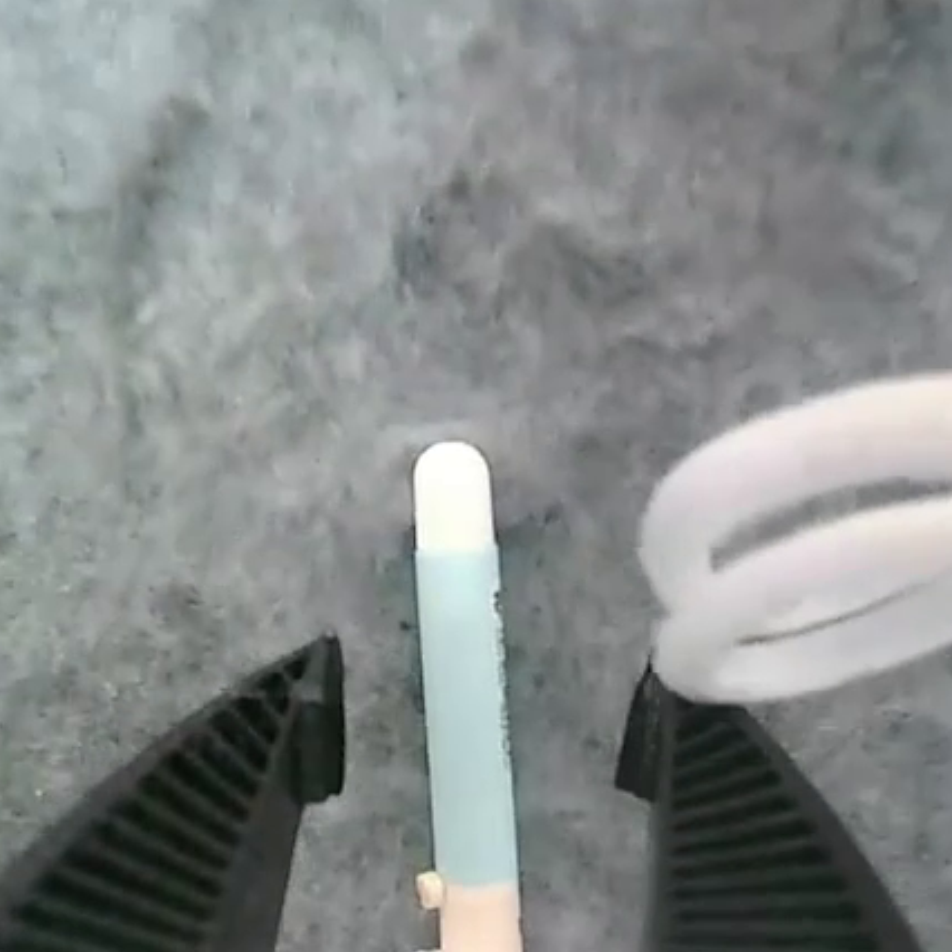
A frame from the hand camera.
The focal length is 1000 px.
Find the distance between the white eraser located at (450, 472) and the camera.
Close to 14.5cm.
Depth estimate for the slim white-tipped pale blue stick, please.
About 14.6cm from the camera.
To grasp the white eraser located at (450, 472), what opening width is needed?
1.1cm
